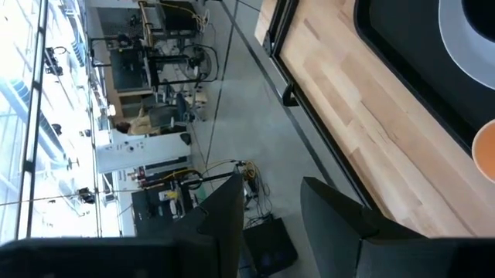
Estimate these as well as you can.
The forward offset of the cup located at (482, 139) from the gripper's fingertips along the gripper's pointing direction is 17.2 cm.
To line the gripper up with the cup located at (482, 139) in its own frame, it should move 25.5 cm right and 3.9 cm down.
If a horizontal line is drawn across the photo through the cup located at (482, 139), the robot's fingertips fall below it.
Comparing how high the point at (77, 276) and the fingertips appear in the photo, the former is lower.
